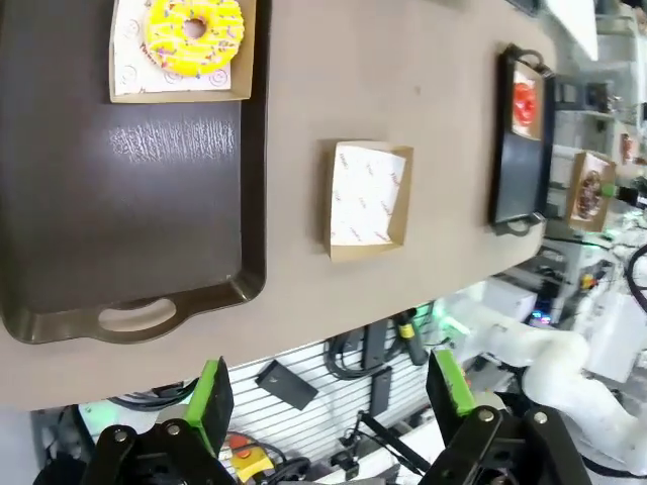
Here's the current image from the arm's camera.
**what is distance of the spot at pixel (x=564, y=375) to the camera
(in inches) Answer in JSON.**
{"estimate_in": 25.8}

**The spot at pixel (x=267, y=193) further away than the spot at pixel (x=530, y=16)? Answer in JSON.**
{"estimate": false}

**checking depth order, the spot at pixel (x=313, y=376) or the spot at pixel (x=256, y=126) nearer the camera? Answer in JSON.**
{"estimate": "spot at pixel (x=256, y=126)"}

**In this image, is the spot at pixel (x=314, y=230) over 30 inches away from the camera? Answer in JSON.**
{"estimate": false}

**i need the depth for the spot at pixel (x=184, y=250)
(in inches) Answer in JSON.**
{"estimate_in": 14.2}

